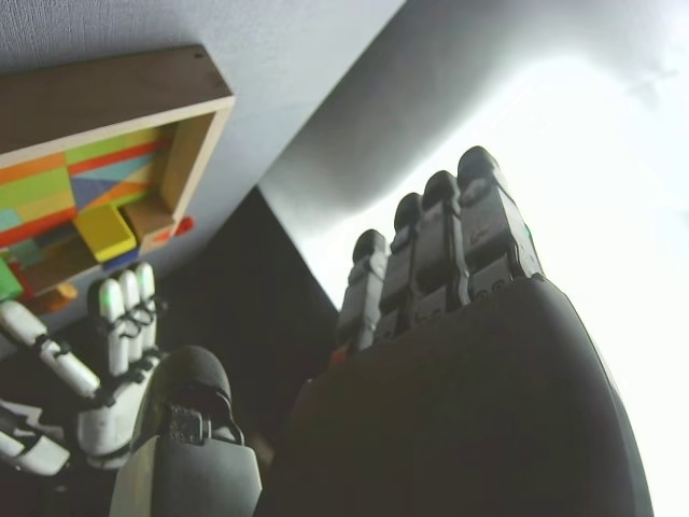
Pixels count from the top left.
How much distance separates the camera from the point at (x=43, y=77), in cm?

12.6

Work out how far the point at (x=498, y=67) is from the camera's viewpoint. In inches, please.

15.1

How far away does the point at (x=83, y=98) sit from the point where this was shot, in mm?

132

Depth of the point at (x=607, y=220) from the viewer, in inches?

15.6

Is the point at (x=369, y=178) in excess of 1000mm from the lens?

no

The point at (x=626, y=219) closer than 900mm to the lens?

yes

